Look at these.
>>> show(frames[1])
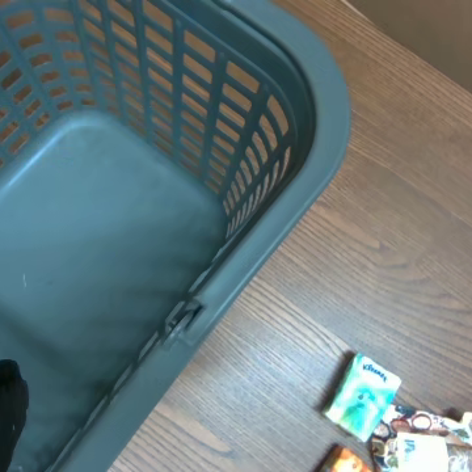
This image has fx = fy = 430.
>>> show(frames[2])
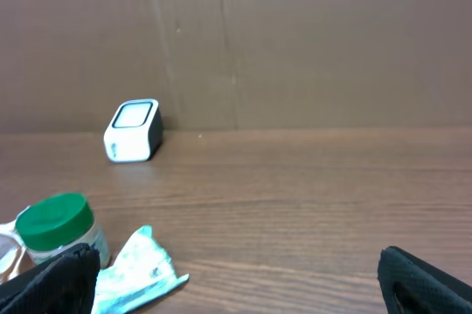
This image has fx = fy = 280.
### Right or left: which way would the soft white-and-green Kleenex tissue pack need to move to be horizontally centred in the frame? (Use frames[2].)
right

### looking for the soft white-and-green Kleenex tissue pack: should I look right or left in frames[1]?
right

